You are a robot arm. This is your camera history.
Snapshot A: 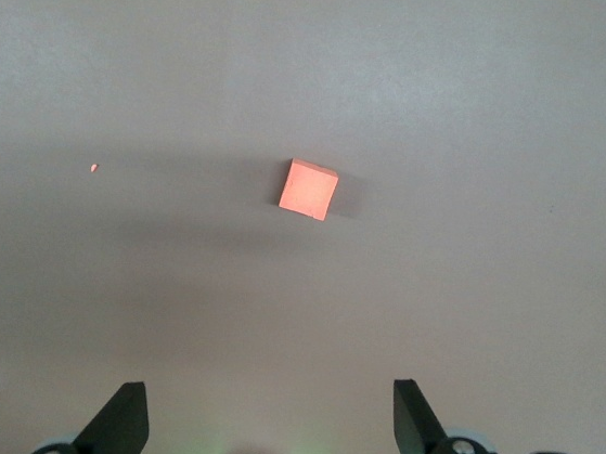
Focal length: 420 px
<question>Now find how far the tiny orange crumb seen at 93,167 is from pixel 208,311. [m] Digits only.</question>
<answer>0.275</answer>
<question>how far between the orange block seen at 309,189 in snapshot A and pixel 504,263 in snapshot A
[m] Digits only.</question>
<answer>0.319</answer>
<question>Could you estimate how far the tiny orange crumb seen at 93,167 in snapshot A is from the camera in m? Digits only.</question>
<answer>0.606</answer>
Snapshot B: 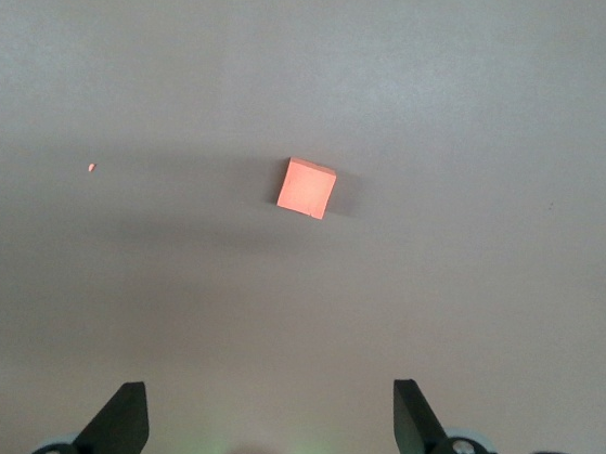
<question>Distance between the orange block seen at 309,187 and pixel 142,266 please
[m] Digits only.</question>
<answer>0.296</answer>
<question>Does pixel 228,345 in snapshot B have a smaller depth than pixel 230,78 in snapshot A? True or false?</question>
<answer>false</answer>
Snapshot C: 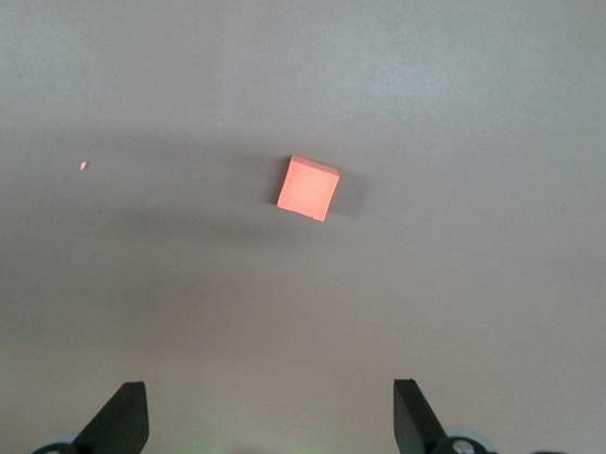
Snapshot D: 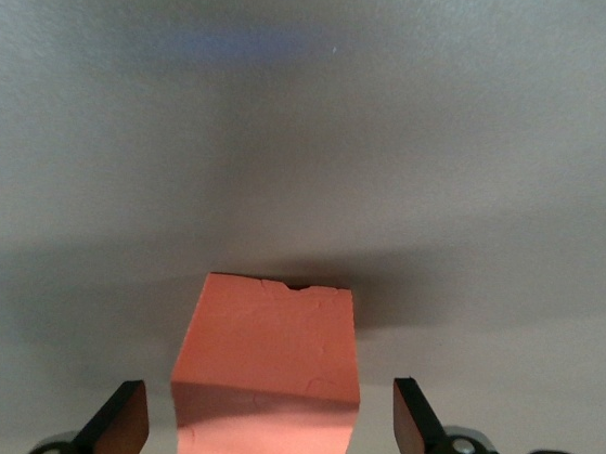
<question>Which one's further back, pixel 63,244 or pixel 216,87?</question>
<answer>pixel 63,244</answer>
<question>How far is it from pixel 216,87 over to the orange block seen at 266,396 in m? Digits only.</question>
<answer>0.108</answer>
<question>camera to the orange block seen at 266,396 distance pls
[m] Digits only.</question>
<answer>0.137</answer>
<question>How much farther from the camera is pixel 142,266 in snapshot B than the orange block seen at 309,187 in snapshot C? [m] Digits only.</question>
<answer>0.125</answer>
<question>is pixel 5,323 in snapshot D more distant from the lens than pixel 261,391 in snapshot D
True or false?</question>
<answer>true</answer>
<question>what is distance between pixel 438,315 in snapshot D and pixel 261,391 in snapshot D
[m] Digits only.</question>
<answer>0.097</answer>
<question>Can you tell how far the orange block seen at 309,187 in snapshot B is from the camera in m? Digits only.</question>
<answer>0.541</answer>
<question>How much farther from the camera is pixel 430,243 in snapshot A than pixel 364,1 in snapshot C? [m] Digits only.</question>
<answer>0.108</answer>
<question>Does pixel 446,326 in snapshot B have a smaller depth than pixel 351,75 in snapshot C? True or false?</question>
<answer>false</answer>
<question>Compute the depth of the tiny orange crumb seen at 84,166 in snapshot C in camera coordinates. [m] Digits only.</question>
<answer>0.581</answer>
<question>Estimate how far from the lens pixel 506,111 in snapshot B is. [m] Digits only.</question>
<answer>0.565</answer>
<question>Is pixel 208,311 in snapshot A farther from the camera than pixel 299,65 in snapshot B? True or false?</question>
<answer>true</answer>
